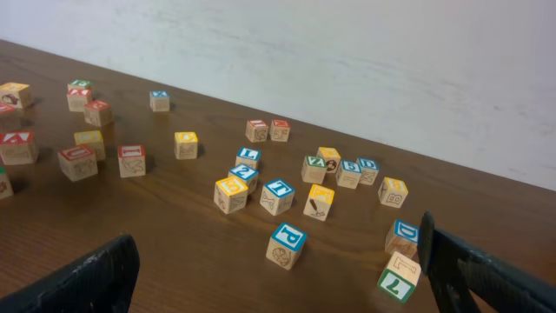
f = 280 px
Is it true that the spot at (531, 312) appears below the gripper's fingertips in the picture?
yes
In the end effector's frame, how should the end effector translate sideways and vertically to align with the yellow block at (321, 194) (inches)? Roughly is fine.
2 in to the right, 5 in down
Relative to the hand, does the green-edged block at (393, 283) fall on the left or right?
right
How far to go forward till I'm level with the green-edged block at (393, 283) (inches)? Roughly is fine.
around 5 in
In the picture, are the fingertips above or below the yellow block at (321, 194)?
below
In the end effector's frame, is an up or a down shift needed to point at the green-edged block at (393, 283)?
down
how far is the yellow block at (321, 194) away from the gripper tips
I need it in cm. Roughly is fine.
around 27 cm
